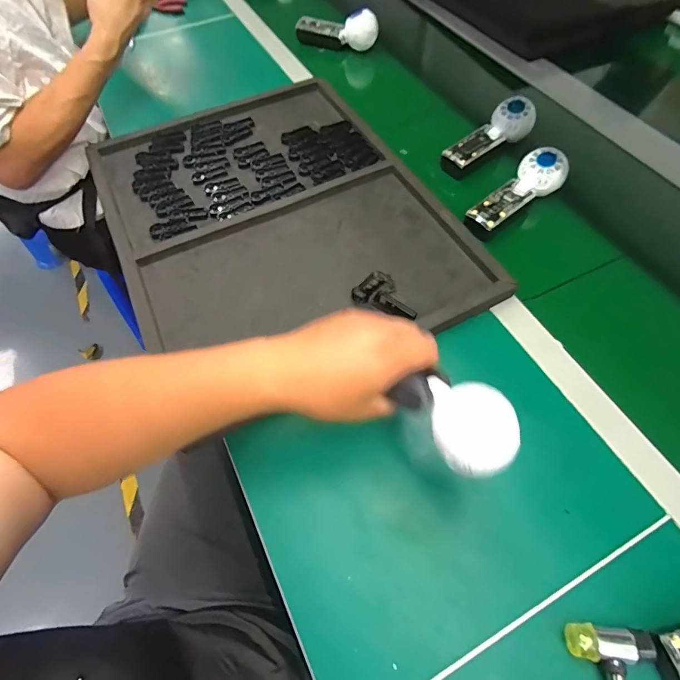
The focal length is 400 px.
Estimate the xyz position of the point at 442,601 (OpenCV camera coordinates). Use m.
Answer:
(0.090, 0.228, 0.350)

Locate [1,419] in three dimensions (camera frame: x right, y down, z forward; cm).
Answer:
(-24.8, 5.9, 29.4)

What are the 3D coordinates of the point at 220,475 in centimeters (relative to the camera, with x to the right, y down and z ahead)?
(-16.9, 19.1, 56.4)

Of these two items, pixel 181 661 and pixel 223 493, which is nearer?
pixel 181 661

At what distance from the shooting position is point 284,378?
0.305 meters

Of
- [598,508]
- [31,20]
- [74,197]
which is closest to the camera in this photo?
[598,508]

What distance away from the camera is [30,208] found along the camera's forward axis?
75.6 cm

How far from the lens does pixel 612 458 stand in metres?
0.404

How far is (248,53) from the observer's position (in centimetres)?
101.9

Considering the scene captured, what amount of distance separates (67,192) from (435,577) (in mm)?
852

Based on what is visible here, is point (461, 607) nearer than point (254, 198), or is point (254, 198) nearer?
point (461, 607)

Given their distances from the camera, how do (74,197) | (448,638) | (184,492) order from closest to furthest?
(448,638) < (184,492) < (74,197)

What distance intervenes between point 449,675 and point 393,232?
0.484 meters

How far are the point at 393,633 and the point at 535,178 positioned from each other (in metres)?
0.583

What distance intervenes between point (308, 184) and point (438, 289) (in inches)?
10.37

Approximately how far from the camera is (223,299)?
19.95 inches

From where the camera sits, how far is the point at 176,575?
20.40 inches

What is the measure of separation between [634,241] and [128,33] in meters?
0.984

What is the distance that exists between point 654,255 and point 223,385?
0.888 m

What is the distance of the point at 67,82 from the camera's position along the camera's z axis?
59.5 cm

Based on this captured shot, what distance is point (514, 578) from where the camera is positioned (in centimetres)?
35.7

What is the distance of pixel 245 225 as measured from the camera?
1.869 ft

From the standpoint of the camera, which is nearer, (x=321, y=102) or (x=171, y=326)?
(x=171, y=326)
